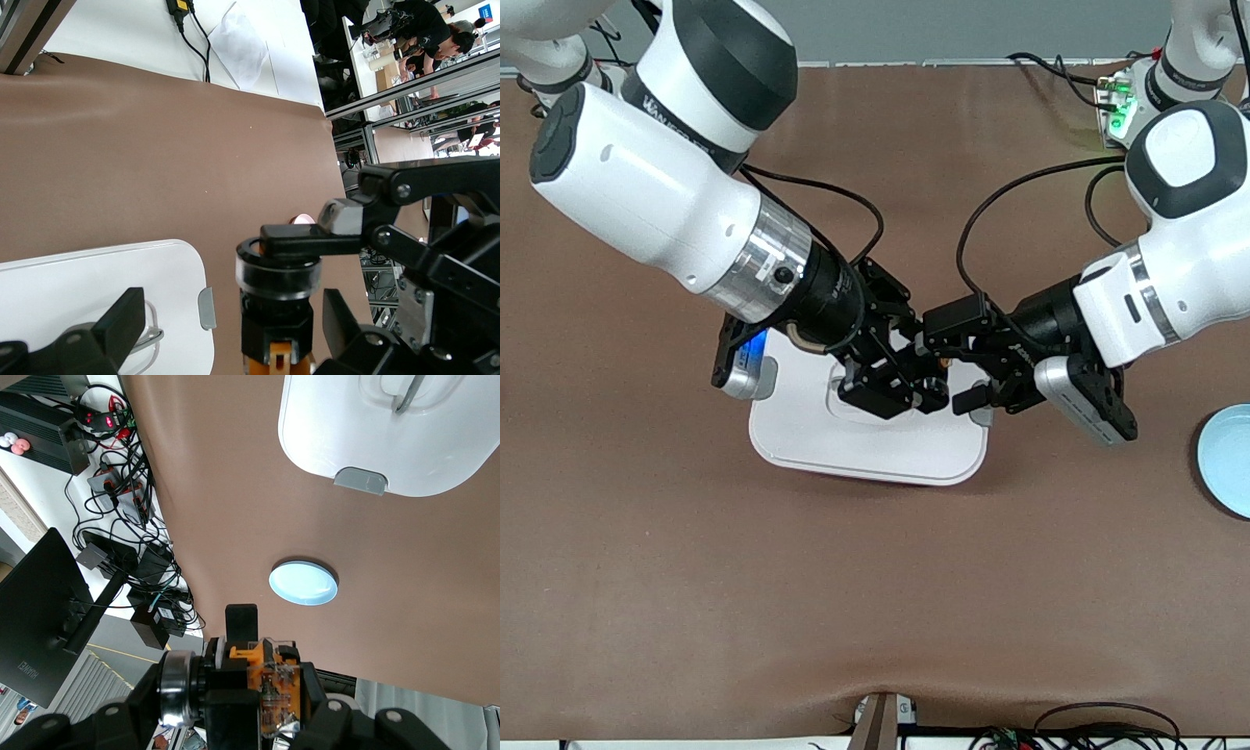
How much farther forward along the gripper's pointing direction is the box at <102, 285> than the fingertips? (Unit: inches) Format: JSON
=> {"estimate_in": 7.9}
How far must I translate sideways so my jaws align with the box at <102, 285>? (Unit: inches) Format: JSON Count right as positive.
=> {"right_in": -6.9}
